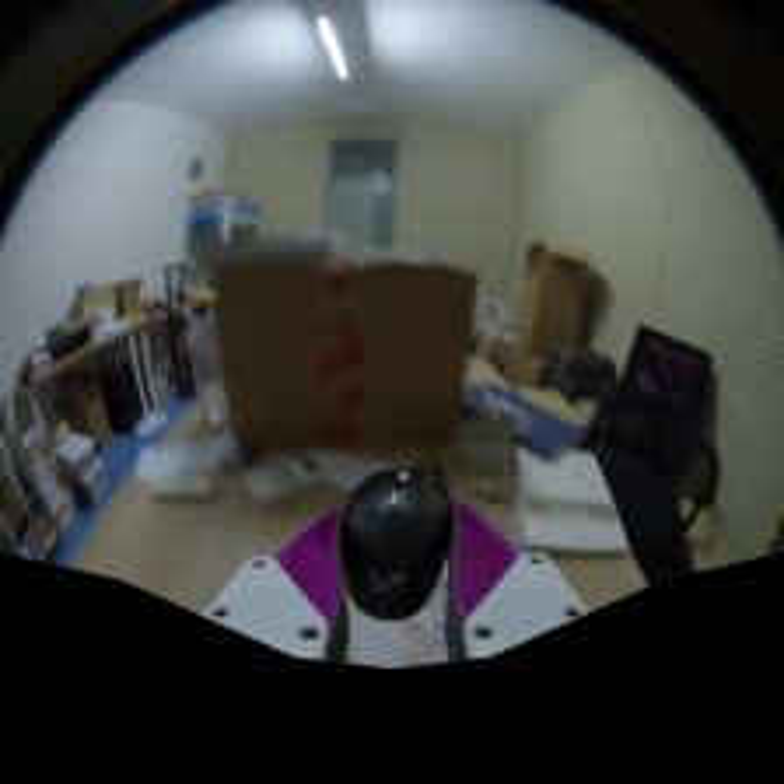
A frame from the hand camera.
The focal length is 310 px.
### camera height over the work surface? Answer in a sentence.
The camera is at 12.3 inches.

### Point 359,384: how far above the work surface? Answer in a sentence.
Its height is 4.9 inches.

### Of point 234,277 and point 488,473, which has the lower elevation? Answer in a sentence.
Point 488,473 is lower.

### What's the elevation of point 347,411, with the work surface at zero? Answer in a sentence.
It's 2.9 inches up.

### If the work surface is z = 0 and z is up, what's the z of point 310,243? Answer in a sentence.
Its height is 13.8 inches.

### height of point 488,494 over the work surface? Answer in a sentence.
It's 0.0 inches up.

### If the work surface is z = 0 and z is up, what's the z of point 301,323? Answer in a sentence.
Its height is 8.9 inches.

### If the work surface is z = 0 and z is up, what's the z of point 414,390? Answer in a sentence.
Its height is 4.4 inches.

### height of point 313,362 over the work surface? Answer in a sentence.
It's 6.4 inches up.

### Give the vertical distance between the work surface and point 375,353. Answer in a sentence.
It's 6.9 inches up.

